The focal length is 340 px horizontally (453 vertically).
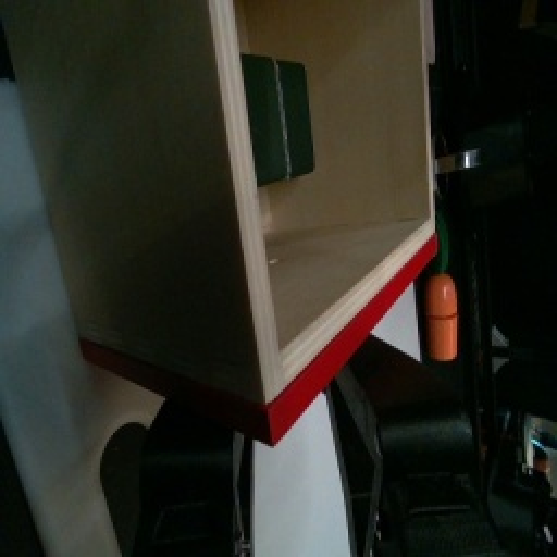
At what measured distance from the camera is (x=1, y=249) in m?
0.091
